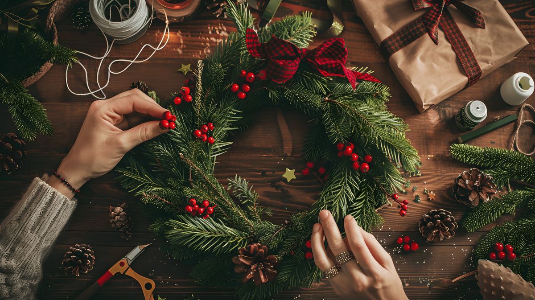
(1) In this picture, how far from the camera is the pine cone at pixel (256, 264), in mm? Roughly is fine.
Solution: 561 millimeters
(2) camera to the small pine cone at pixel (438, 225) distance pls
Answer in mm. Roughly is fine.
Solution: 634 millimeters
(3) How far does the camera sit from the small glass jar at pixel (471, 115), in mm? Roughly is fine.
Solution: 644 millimeters
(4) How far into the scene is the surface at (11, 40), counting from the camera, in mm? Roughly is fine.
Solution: 575 millimeters
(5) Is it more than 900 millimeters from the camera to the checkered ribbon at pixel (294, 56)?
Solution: nope
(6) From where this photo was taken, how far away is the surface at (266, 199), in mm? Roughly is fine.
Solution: 654 millimeters
